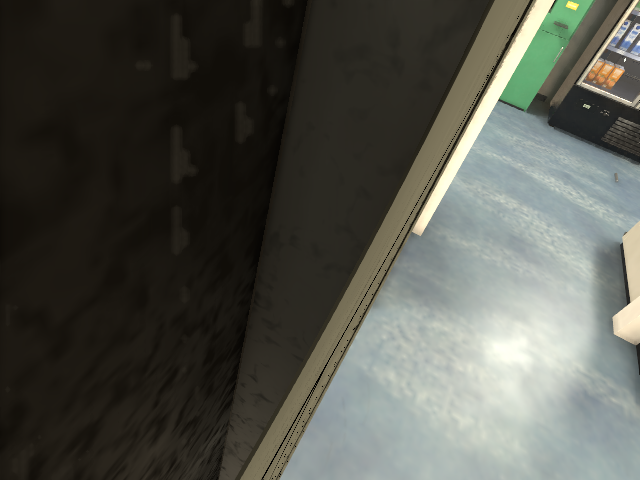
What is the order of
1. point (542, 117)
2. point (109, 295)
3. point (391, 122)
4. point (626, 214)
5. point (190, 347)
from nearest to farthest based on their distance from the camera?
point (109, 295)
point (391, 122)
point (190, 347)
point (626, 214)
point (542, 117)

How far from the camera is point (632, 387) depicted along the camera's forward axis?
222.9 centimetres

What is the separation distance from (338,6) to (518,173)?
381.9 centimetres

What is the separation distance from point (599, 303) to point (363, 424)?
1887 millimetres

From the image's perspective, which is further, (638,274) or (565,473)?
(638,274)

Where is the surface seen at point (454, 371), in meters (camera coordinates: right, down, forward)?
(0.667, 0.652, 2.040)

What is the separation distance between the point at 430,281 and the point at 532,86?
10.644 feet

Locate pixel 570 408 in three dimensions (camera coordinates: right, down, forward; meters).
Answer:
(1.244, 0.837, 2.045)

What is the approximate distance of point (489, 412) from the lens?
192.7 centimetres

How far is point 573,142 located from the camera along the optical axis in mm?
4384

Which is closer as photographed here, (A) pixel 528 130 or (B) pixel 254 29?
(B) pixel 254 29

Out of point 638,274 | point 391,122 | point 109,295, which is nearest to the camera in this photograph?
point 109,295

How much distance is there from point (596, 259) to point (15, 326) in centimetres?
353.2

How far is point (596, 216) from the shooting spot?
3.412 m

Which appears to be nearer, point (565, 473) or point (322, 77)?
point (322, 77)

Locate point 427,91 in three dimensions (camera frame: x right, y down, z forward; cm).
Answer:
(6.6, -9.2, 25.4)

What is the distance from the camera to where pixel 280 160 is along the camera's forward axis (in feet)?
1.109

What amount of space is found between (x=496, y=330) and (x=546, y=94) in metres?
3.951

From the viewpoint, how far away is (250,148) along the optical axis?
0.930 feet

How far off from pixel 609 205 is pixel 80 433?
4299 mm

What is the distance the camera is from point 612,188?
151.08 inches

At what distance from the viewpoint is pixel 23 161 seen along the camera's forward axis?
0.447ft

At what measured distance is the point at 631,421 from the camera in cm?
207.4
